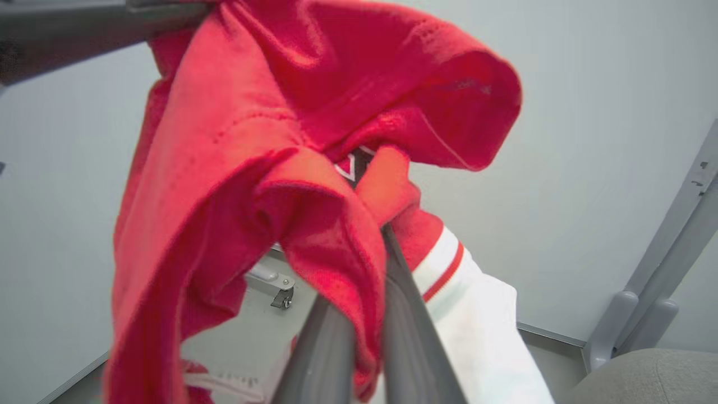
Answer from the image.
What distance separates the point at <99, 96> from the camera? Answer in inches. ~19.2 in.
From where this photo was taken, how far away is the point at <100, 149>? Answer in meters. ~0.483 m.
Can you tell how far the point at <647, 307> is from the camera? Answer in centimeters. ~50.8 cm.
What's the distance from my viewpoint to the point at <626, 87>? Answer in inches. ~16.0 in.
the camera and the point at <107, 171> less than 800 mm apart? Yep.
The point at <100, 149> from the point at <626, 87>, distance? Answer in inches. ~35.4 in.
